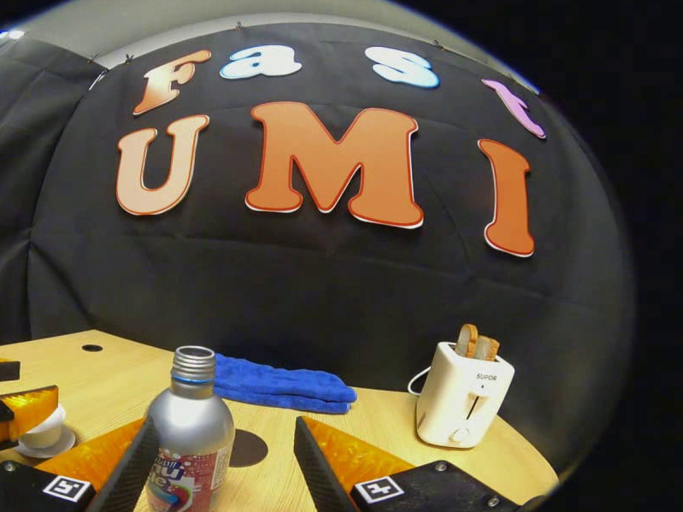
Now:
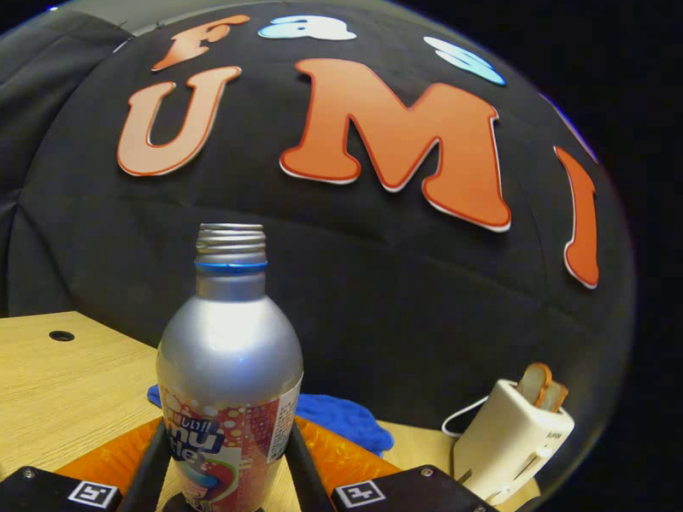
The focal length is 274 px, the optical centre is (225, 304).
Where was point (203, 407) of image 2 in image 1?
moved
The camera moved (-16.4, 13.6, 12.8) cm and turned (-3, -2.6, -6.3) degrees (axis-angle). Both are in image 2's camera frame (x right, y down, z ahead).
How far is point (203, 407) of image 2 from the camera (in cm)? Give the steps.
In image 1: it moved, so can't triangulate
Estimated depth ≈ 9.3 cm
